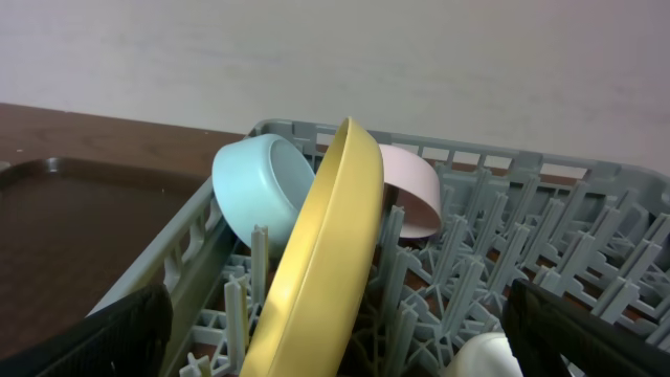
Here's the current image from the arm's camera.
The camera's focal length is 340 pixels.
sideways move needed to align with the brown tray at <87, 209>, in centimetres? 28.7 cm to the left.
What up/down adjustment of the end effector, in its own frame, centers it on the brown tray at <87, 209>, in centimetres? 11.6 cm down.
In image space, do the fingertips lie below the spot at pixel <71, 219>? Yes.
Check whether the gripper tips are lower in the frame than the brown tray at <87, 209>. Yes.
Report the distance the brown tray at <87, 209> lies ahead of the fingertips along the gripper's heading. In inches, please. About 10.7 in.
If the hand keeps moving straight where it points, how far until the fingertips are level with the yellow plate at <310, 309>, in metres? About 0.010 m.
